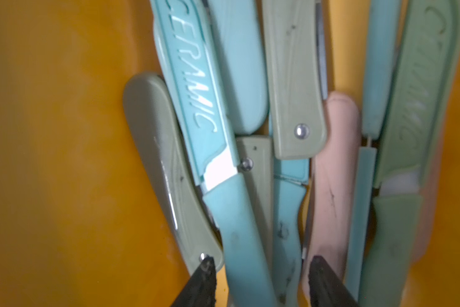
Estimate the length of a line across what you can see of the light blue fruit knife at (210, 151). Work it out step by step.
Actual span ≈ 2.0 cm
Opposite edges: (188, 157), (235, 145)
Apparent span = √((235 − 188)² + (157 − 145)²) = 49 px
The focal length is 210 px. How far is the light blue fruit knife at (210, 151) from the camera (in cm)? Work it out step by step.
Distance = focal length × actual span / apparent span = 210 × 2.0 / 49 = 8.6 cm
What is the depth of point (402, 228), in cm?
9.3
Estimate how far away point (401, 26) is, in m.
0.080
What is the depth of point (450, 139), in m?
0.093
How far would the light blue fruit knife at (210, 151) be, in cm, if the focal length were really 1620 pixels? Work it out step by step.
Distance = focal length × actual span / apparent span = 1620 × 2.0 / 49 = 66.1 cm
